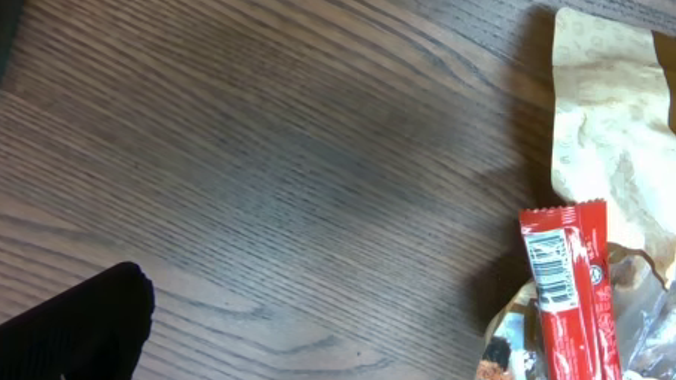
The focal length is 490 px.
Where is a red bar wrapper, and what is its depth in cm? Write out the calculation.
Position in the image: (562, 230)
Edges: (539, 300), (610, 293)
Size in the image = √((610 − 539)² + (300 − 293)²) = 71 px
Real size ≈ 2.9 cm
Distance = focal length × real size / size in the image = 490 × 2.9 / 71 = 20.0 cm
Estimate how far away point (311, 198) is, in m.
0.23
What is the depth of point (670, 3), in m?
0.21
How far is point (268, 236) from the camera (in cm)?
23.2
